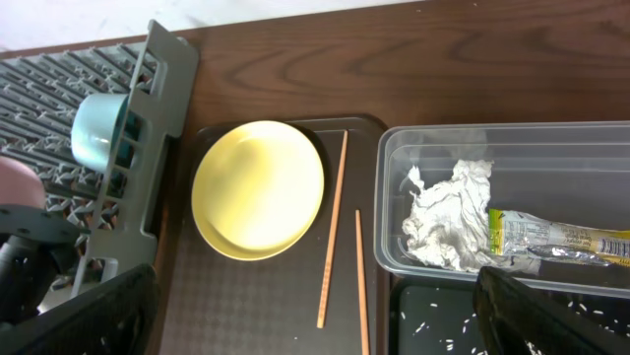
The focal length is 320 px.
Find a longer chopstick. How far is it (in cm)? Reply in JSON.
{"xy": [345, 144], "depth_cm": 41.4}
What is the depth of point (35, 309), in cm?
23.2
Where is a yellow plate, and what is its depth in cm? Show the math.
Pixel: (259, 177)
Edge pixels: (257, 121), (257, 258)
Size in the image = 258 − 121 = 137 px
Physical size ≈ 18.6 cm
Depth = focal length × physical size ÷ size in the image = 320 × 18.6 ÷ 137 = 43.4 cm
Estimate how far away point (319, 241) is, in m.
0.388
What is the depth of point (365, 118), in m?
0.415
